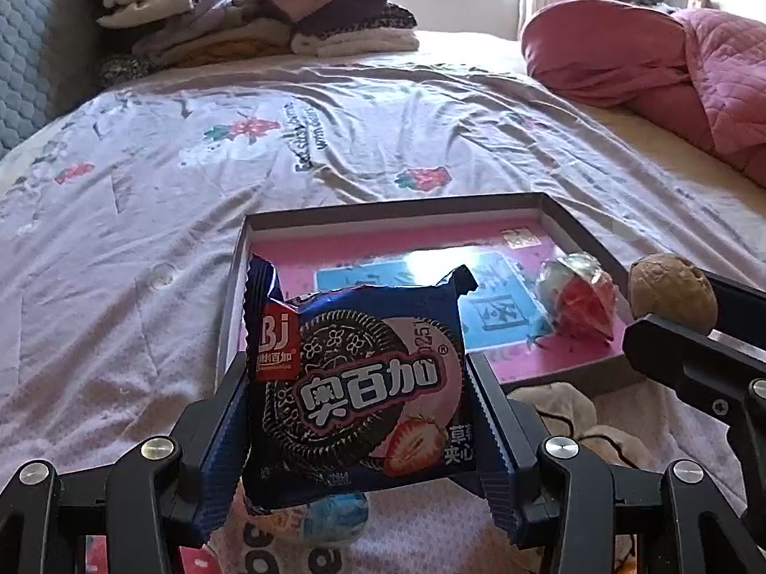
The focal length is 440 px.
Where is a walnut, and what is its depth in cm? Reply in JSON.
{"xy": [668, 288], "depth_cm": 10.9}
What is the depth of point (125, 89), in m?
0.91
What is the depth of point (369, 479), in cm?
9.4
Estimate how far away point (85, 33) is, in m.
1.00
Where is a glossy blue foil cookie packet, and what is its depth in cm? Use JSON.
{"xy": [357, 401], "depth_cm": 10.1}
